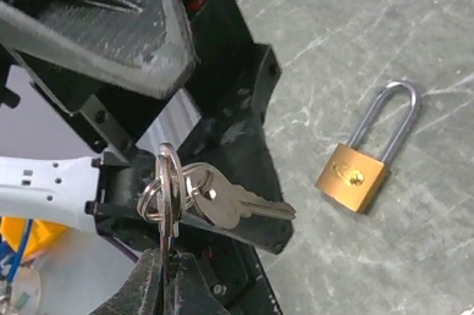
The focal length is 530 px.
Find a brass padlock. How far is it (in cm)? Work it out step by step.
Position in the image: (353, 173)
Edges: (337, 202), (408, 82)
Size in the image = √((408 - 337)² + (202 - 82)²) = 139 px
Real size ≈ 11.9 cm
Depth = focal length × real size / size in the image = 530 × 11.9 / 139 = 45.4 cm
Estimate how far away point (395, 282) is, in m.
0.406
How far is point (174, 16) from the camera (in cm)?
14.8
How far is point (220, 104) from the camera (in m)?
0.262
